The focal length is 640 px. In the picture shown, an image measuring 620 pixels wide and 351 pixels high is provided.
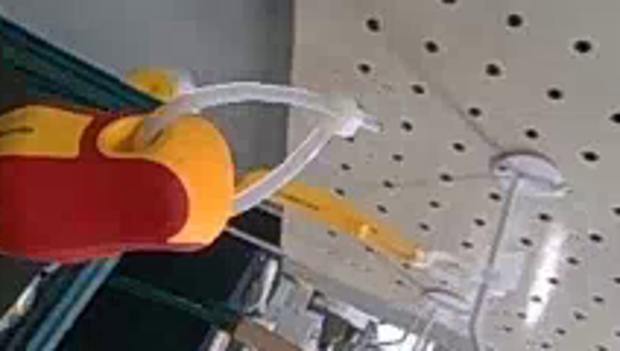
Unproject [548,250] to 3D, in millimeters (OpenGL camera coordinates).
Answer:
(139, -44, -365)

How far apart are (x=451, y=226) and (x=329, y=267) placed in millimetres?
149

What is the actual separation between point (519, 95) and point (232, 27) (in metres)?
0.179

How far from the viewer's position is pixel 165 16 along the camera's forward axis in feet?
1.318

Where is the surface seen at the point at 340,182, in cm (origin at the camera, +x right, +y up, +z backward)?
(2.0, -0.5, -40.7)

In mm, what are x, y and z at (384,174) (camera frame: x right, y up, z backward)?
(44, 1, -378)

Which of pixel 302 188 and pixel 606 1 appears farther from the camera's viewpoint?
pixel 302 188

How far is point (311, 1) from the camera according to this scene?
298 millimetres

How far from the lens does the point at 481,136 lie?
317 mm

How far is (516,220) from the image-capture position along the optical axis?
0.357 metres

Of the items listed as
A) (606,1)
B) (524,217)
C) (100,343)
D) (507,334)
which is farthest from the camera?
(100,343)

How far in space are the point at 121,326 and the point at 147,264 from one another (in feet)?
0.539

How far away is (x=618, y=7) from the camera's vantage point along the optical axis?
23.3 cm

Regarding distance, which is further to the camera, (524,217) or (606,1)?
(524,217)

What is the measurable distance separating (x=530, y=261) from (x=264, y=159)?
8.20 inches

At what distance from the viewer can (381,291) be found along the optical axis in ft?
1.656

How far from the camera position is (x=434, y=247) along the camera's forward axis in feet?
1.374

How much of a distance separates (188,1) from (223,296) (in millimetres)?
1286

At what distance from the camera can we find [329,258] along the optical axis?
50.1 centimetres

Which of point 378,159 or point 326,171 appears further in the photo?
point 326,171

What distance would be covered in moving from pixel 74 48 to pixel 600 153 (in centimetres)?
37.4

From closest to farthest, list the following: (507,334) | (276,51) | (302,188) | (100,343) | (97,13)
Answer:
(302,188) → (276,51) → (97,13) → (507,334) → (100,343)

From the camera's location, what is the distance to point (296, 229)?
19.03 inches
